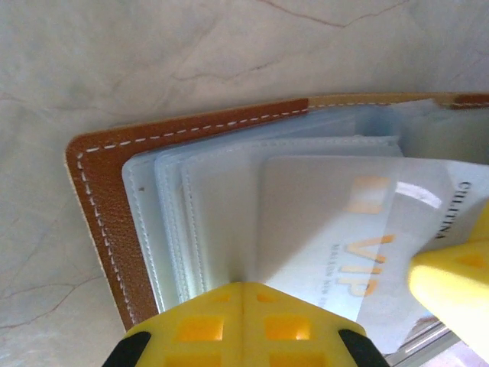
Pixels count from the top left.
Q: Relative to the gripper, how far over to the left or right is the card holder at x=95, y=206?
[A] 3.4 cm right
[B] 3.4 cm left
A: B
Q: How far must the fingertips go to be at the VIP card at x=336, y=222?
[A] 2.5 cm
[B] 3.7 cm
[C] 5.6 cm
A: B
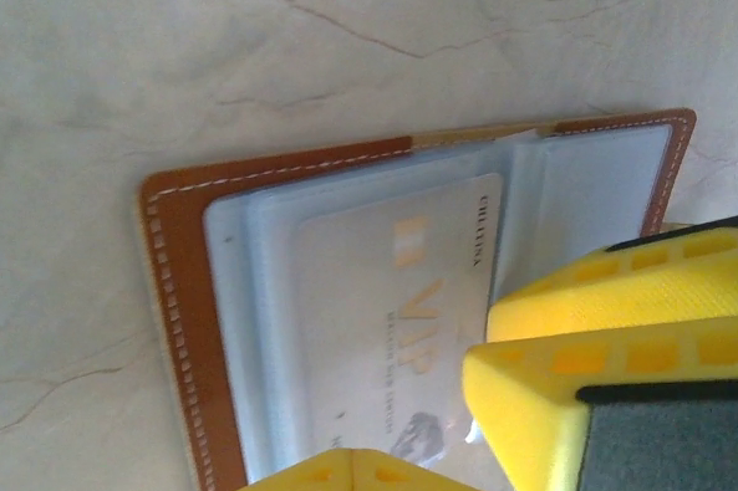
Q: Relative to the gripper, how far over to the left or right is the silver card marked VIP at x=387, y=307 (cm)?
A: 0.9 cm right
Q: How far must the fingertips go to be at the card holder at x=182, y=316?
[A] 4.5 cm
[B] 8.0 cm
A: A
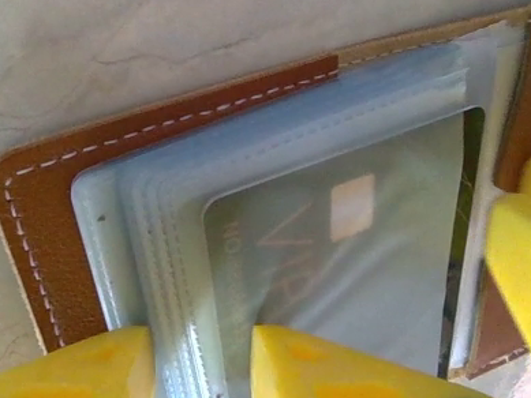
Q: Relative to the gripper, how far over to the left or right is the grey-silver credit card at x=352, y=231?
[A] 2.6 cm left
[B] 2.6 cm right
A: B
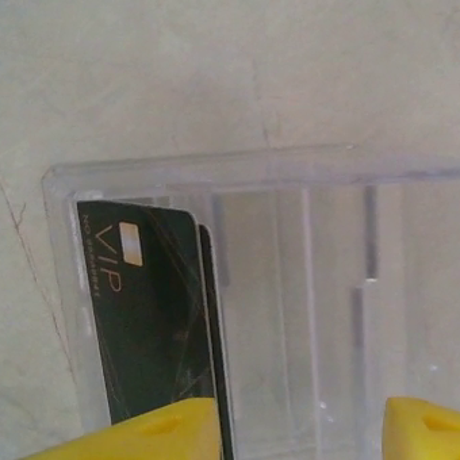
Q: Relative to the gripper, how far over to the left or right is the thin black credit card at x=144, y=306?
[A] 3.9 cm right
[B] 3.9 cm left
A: B
